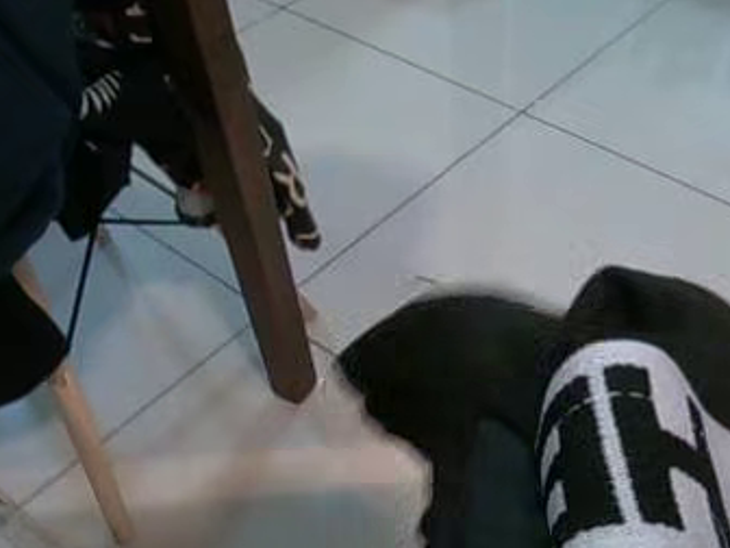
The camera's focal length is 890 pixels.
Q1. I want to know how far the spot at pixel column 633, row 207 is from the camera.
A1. about 1219 millimetres

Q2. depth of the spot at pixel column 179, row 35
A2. about 717 millimetres

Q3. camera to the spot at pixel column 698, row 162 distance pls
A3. about 1274 millimetres

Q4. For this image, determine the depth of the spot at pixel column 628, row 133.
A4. about 1335 millimetres

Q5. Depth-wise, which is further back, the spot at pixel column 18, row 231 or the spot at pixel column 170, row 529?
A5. the spot at pixel column 170, row 529

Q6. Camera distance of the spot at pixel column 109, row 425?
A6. about 1038 millimetres

